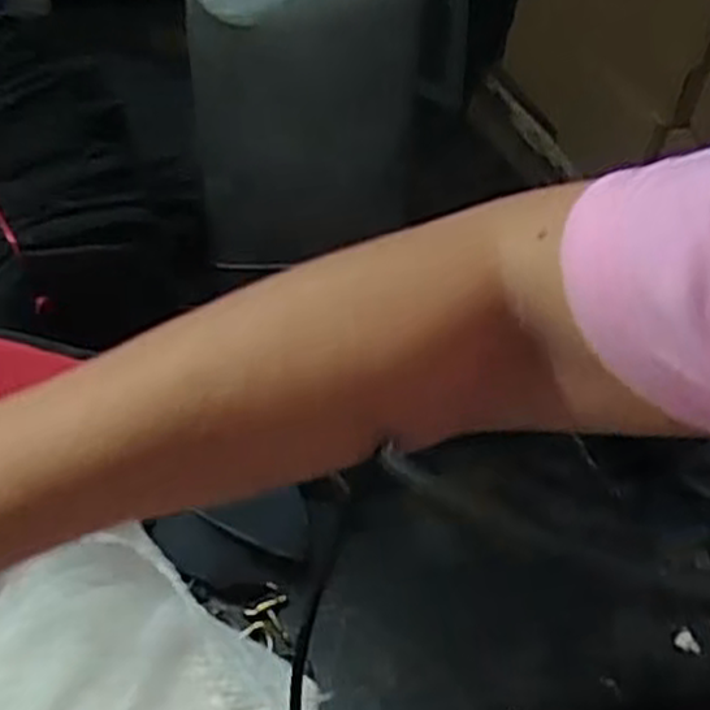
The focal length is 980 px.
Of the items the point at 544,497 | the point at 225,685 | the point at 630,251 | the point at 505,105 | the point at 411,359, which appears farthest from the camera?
the point at 505,105

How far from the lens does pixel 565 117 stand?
55.62 inches

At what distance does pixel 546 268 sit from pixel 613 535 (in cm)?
31.1

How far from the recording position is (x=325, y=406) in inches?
12.25

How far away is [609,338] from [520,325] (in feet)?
0.109

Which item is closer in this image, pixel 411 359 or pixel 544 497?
pixel 411 359

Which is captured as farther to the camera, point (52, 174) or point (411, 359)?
point (52, 174)

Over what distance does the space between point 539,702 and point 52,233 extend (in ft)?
1.221

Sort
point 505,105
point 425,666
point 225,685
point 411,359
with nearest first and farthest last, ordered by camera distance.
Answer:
point 411,359 → point 225,685 → point 425,666 → point 505,105

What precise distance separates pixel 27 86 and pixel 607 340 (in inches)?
18.72

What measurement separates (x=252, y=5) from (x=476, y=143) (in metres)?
0.948

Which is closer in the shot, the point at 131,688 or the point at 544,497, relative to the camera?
the point at 131,688

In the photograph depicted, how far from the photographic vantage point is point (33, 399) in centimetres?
31.2

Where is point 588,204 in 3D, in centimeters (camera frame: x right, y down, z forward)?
(7.2, -4.6, 30.5)

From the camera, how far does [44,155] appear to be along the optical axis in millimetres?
600

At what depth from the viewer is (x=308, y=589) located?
530 millimetres

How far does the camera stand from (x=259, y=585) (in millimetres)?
527

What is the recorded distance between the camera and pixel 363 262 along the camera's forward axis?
33.1cm

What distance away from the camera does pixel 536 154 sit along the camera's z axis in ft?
4.947

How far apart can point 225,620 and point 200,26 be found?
14.05 inches

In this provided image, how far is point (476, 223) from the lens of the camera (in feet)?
1.096

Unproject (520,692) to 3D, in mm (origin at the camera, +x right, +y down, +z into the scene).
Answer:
(86, 174, 503)

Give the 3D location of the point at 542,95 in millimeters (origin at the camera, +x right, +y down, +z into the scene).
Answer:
(264, -365, 1392)
